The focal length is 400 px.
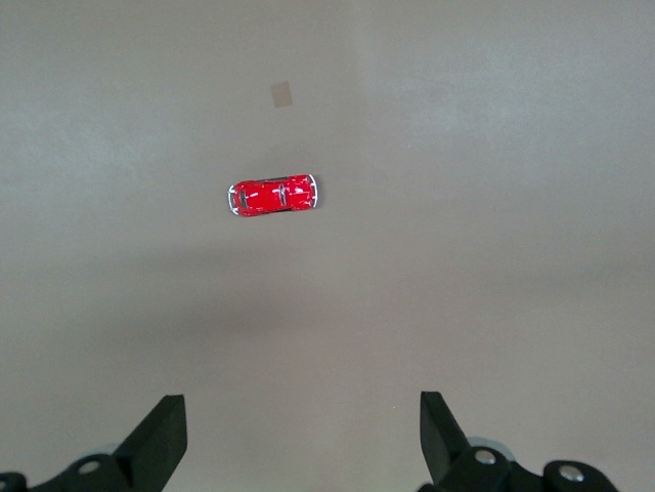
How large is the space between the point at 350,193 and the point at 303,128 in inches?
4.11

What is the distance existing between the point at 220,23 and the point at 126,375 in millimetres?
516

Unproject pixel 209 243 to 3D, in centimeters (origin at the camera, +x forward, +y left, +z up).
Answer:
(55.3, 16.9, 1.0)

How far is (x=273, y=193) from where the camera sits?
51.1 cm

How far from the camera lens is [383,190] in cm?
53.3

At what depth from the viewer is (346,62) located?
0.498 metres

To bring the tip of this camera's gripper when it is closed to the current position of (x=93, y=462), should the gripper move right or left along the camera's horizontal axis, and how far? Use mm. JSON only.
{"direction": "left", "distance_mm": 53}

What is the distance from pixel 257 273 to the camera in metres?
0.562

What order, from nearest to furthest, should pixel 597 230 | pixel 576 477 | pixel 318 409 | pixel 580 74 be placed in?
pixel 576 477 < pixel 580 74 < pixel 597 230 < pixel 318 409

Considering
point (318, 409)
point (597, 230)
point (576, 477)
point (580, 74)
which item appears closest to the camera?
point (576, 477)

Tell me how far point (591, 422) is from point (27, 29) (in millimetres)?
958

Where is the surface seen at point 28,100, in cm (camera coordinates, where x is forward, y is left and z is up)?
(51.6, 39.7, 19.6)

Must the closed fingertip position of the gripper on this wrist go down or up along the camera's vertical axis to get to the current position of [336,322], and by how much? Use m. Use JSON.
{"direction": "down", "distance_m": 0.042}

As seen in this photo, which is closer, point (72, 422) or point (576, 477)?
point (576, 477)

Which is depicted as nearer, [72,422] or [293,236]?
[293,236]

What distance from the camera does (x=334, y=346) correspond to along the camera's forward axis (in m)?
0.584

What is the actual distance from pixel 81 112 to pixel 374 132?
1.266 ft

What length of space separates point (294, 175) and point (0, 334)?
502 mm

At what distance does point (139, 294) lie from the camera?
0.571 m

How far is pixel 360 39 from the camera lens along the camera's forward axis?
0.491 meters

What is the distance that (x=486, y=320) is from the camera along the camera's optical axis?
0.570 meters

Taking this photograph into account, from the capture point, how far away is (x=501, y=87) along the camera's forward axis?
50.0 cm

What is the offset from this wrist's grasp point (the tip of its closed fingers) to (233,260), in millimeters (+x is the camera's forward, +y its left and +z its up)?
(394, 126, 48)

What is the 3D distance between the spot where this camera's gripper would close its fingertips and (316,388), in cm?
46.1

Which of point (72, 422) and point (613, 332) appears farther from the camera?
point (72, 422)

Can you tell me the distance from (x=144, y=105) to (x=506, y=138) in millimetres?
473

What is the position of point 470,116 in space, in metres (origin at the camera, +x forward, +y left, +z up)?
(0.509, -0.180, 0.173)
